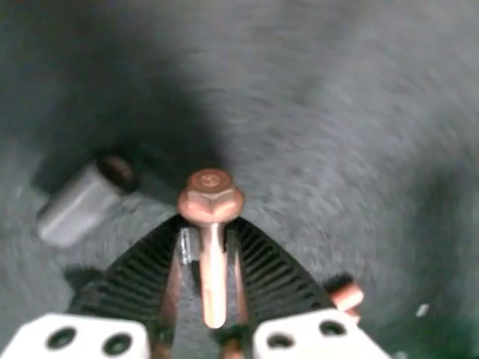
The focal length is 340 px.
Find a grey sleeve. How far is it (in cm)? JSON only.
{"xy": [76, 203], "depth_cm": 11.6}
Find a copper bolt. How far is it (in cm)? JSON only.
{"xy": [209, 197], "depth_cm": 10.6}
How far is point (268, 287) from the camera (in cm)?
9.0
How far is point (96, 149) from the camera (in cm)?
11.3
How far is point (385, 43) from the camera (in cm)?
9.1
